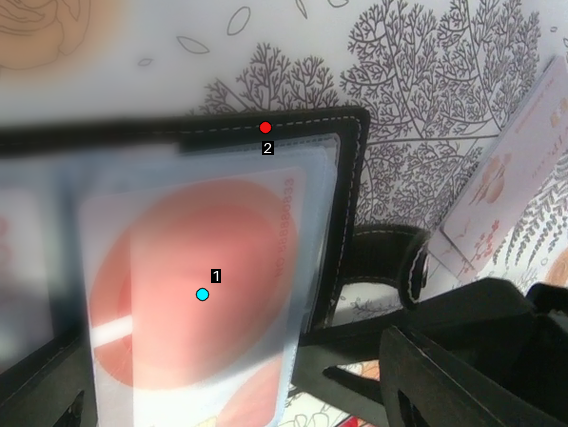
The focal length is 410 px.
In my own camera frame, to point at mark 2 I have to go up.
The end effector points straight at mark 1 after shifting 1.0 centimeters left and 1.2 centimeters up.
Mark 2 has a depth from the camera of 9.9 centimeters.
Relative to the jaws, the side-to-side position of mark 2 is 0.5 centimeters right.
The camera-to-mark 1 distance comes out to 9.4 centimeters.
